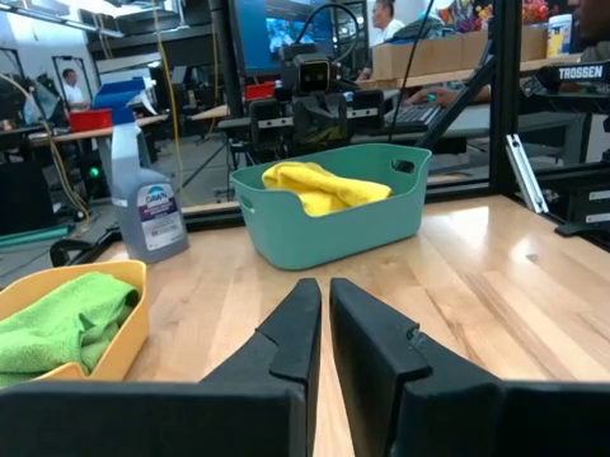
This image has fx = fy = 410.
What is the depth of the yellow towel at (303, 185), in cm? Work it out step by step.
Actual span ~ 14.9 cm
Edge pixels: (265, 173), (360, 204)
Span in the image = sqrt((360 - 265)**2 + (204 - 173)**2) = 100 px
Distance from the camera = focal length * actual span / span in the image = 410 * 14.9 / 100 = 61.1 cm
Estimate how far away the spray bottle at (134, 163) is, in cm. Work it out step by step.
Actual span ~ 28.4 cm
Edge pixels: (111, 82), (161, 259)
Span in the image = sqrt((161 - 111)**2 + (259 - 82)**2) = 184 px
Distance from the camera = focal length * actual span / span in the image = 410 * 28.4 / 184 = 63.3 cm
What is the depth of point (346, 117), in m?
0.58
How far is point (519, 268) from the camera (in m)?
0.50
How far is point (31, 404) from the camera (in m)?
0.04
